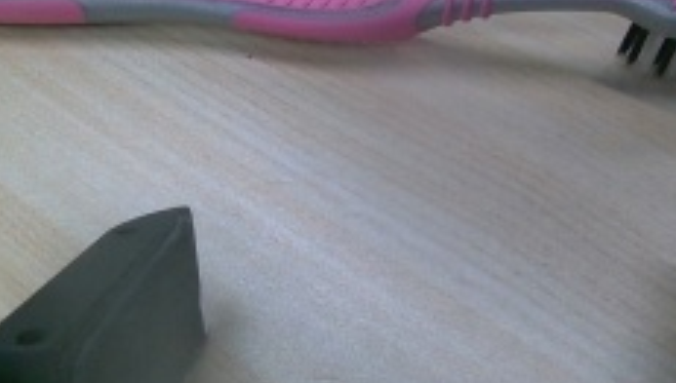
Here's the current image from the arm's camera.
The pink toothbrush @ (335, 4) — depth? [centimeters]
12.6 centimeters
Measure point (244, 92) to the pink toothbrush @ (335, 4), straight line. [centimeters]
2.5 centimeters
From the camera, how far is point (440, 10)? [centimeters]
12.0 centimeters
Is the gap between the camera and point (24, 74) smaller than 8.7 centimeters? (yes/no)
No
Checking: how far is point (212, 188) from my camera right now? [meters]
0.117 meters
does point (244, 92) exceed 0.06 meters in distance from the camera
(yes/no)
Yes
